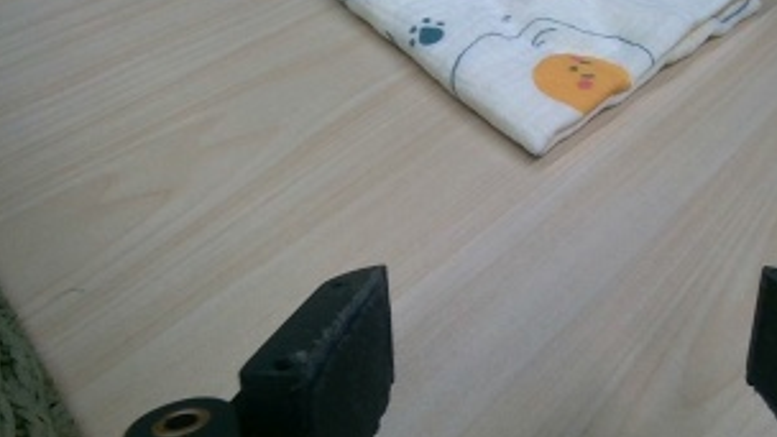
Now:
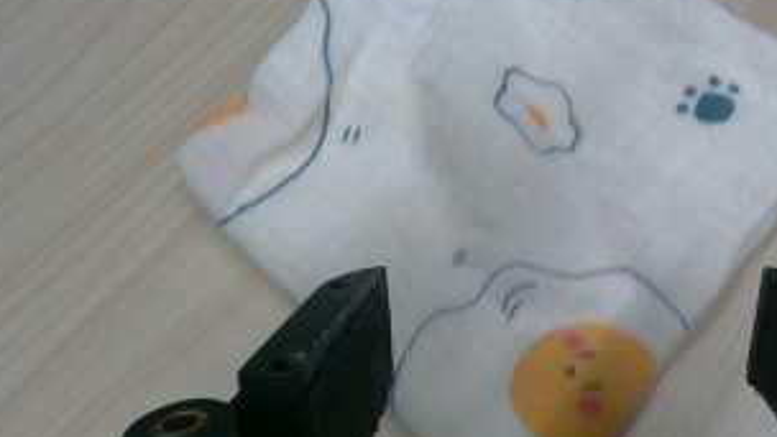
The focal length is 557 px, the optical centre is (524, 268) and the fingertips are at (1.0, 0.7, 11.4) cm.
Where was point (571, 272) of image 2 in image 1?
[579, 27]
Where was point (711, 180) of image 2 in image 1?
out of view
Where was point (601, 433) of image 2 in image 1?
[593, 100]
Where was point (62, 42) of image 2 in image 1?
out of view
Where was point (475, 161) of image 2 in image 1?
out of view
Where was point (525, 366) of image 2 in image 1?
[545, 64]
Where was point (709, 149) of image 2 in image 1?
out of view
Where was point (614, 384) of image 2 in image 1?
[602, 77]
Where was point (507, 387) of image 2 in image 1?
[532, 70]
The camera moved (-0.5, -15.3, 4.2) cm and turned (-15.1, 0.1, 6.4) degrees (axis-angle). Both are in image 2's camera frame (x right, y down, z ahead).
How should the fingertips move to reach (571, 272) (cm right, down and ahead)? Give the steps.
Same point in image 1: (579, 27)
Lens distortion: small
Without the rotation = (579, 27) rotated by (15.1, -0.1, -6.4) degrees = (546, -181)
Disparity in y = -181 - 272 = -453 px
Pixels from centre = -181 - 268 = -449 px
Depth = (focal length · move down - pixels from centre · move ahead) / disparity = (557 · (-15.3) - (-449) · 4.2) / (-453) = (-8522.1 - (-1885.8)) / (-453) = -6636.3 / (-453) = 14.6 cm
Right of the camera = (x - centre x) · depth / focal length = (571 - 524) · 14.6 / 557 = 1.2 cm
Down from the camera = (y - centre y) · depth / focal length = (272 - 268) · 14.6 / 557 = 0.1 cm
Offset = (right, down, depth) - fingertips = (1.2, 0.1, 14.6) - (1.0, 0.7, 11.4) = (0.2, -0.6, 3.2) cm
Between the fingers? no
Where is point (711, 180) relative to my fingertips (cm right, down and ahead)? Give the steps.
Same point in image 1: out of view, so can't triangulate
Estimated depth ≈ 15.3 cm
Right of the camera = (x - centre x) · depth / focal length = (711 - 524) · 15.3 / 557 = 5.1 cm
Down from the camera = (y - centre y) · depth / focal length = (180 - 268) · 15.3 / 557 = -2.4 cm
Offset = (right, down, depth) - fingertips = (5.1, -2.4, 15.3) - (1.0, 0.7, 11.4) = (4.1, -3.1, 3.9) cm
Between the fingers? no
